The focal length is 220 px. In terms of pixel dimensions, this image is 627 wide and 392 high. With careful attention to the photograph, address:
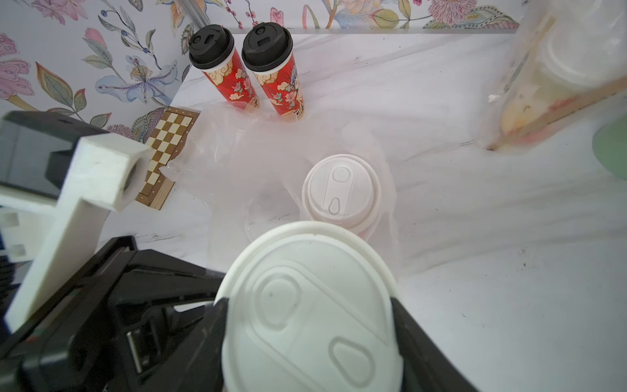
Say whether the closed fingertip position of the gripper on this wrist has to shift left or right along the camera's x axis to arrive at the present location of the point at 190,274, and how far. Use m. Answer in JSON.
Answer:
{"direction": "left", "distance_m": 0.072}

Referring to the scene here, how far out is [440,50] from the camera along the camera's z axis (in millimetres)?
487

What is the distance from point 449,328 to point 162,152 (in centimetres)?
66.3

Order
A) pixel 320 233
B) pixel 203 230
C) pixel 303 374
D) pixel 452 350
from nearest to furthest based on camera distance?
1. pixel 303 374
2. pixel 320 233
3. pixel 452 350
4. pixel 203 230

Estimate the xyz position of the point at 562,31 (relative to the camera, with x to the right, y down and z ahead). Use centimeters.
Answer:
(27.6, -15.6, 23.4)

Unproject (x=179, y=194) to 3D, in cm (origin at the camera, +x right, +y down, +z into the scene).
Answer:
(-30.0, 1.4, 51.8)

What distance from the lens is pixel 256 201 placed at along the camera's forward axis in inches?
18.19

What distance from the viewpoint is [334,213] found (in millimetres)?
230

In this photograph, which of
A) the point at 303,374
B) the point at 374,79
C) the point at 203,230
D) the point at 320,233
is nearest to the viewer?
the point at 303,374

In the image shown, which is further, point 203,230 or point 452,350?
point 203,230

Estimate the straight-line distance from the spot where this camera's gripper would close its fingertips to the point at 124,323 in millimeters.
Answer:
89

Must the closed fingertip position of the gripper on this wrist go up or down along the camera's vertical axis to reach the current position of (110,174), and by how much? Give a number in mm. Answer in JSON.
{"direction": "up", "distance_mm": 56}

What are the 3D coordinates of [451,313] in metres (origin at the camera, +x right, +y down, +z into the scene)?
(0.214, 0.172, 0.322)

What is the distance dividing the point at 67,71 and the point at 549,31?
848 mm

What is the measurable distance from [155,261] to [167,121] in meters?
0.555

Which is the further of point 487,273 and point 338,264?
point 487,273

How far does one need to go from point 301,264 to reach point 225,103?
58.1 cm

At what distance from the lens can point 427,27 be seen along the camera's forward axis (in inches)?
21.34

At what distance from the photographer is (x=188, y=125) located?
0.552m

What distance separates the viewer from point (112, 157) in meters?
0.094

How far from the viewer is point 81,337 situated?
8.9cm

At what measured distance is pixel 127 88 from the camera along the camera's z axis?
1.969 ft

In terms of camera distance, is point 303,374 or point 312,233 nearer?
point 303,374

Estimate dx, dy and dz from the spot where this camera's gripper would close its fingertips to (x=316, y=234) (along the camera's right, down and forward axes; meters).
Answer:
(0.004, -0.031, 0.003)

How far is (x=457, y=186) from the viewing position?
381 mm

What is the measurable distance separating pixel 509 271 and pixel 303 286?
15.37 inches
